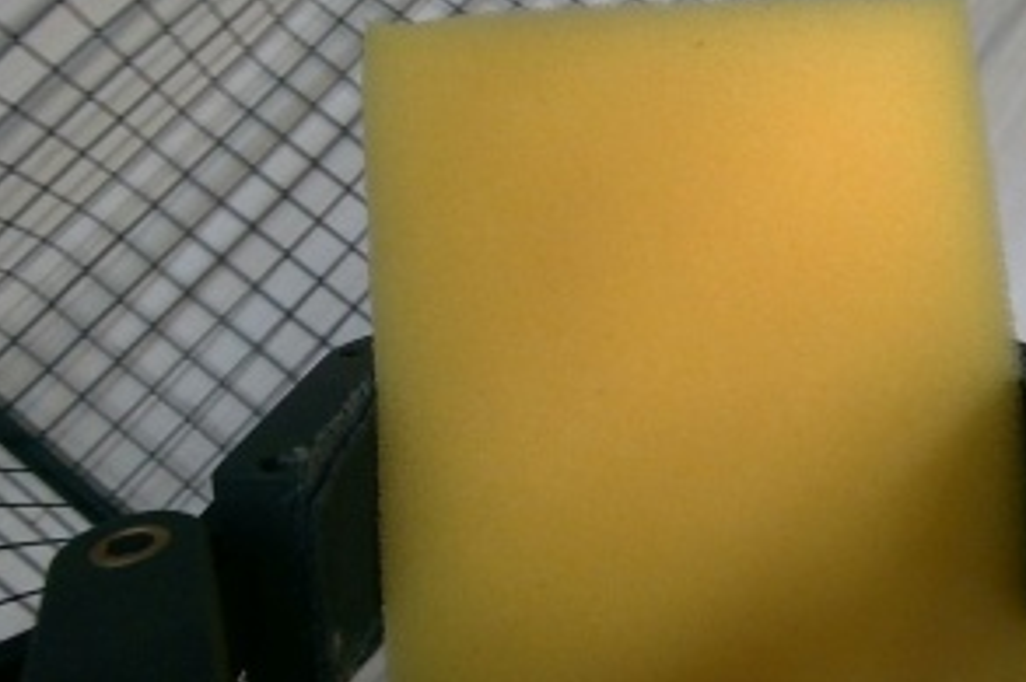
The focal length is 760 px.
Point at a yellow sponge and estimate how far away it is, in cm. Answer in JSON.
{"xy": [681, 379], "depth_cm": 7.1}
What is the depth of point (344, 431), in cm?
7.0
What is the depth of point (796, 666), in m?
0.071
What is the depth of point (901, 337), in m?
0.073
